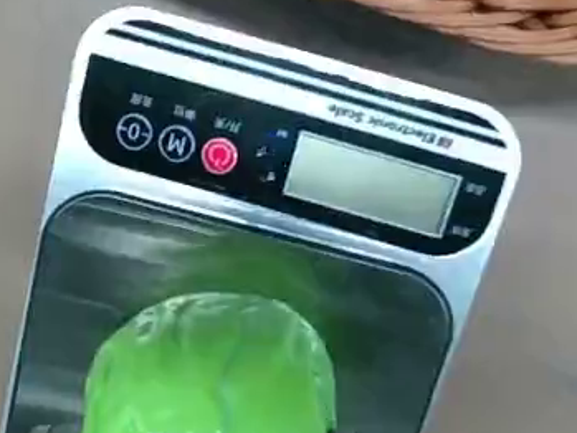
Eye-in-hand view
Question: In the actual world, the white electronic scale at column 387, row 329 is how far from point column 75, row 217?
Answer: 11.0 centimeters

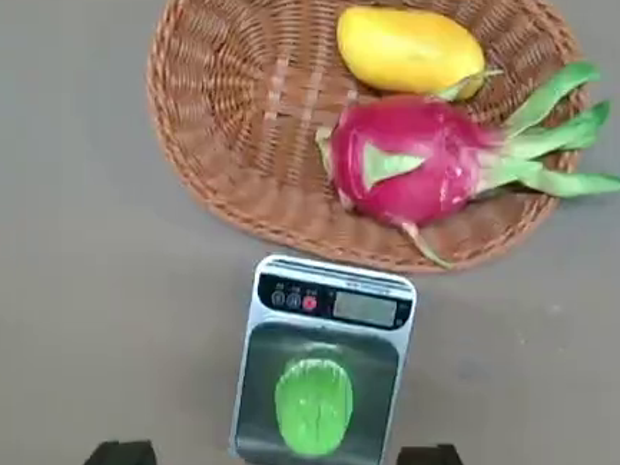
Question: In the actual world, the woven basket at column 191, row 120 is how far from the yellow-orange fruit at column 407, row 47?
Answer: 18.7 centimeters

